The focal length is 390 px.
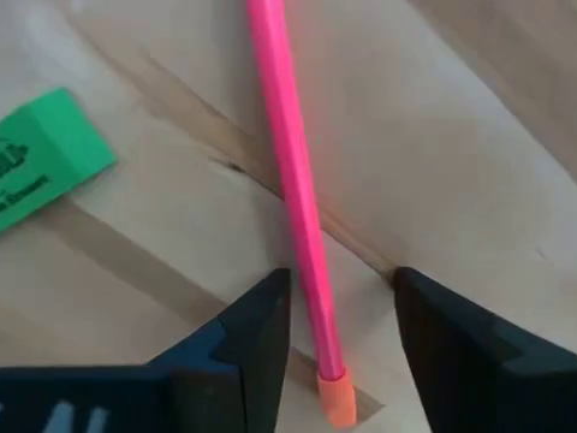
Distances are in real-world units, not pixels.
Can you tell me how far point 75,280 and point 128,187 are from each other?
0.036m

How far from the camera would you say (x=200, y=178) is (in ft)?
0.325

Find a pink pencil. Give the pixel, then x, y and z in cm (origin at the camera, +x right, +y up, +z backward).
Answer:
(295,205), at (0.2, 0.3, -9.5)

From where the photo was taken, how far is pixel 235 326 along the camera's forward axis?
0.233 ft

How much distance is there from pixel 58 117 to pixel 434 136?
3.45 inches

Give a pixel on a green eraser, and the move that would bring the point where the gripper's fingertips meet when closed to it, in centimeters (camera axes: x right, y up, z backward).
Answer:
(16,168), offset (-8.1, 3.0, 1.3)

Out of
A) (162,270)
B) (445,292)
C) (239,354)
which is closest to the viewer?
(239,354)

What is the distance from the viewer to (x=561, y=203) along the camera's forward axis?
0.095 metres

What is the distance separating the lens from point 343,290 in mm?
110

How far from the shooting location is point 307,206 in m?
0.095

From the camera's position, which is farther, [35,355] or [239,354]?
[35,355]

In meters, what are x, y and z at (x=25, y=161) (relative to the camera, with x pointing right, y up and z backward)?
(-0.061, 0.013, -0.094)

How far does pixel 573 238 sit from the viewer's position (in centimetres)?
9.9

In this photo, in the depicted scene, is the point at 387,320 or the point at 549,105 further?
the point at 387,320

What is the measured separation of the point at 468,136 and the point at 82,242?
0.104m

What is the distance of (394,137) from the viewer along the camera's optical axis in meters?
0.091

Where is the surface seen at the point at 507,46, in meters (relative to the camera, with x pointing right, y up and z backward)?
(0.048, 0.037, -0.082)

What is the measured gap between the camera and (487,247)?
4.01 inches
